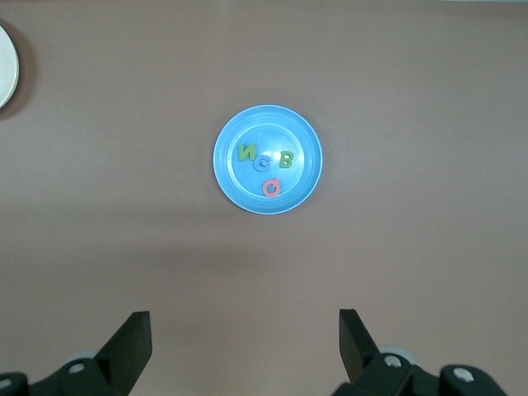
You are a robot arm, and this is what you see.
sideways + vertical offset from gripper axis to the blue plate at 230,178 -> 5.1 cm left, 4.8 cm up
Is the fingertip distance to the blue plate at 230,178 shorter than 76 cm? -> yes
